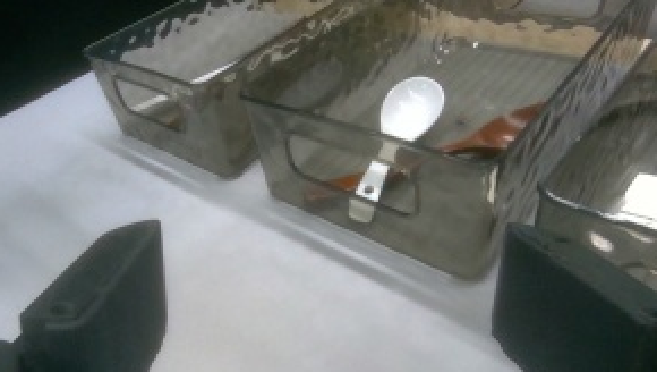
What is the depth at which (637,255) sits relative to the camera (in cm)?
17.6

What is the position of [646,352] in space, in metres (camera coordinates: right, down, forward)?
(0.042, 0.022, 0.067)

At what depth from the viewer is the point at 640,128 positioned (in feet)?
1.049

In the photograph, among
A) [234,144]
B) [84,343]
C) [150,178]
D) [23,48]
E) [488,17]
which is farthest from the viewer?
[23,48]

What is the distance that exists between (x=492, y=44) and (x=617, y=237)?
31.4 centimetres

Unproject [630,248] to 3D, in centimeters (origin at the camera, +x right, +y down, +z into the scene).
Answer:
(10.3, 2.2, 17.6)

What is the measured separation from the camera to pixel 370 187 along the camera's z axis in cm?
30.3

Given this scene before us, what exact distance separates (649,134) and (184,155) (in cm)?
31.3

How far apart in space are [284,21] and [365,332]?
40.7 cm

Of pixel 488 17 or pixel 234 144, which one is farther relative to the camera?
pixel 488 17

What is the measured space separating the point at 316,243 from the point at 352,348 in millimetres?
75

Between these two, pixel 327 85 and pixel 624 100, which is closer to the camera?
pixel 624 100

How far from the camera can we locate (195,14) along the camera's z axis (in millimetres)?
462

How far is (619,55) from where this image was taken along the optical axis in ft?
1.074

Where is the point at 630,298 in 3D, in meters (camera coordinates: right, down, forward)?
(0.043, 0.016, 0.073)

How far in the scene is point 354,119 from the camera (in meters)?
0.389

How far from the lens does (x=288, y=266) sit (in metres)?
0.279

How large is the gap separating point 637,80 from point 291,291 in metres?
0.204

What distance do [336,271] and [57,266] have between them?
0.596 feet

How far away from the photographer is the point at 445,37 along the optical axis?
46.9 centimetres

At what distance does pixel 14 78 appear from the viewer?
804 millimetres

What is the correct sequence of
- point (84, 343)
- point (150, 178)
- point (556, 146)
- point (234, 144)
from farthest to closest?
point (150, 178) > point (234, 144) > point (556, 146) > point (84, 343)

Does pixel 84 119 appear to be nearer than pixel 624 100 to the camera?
No
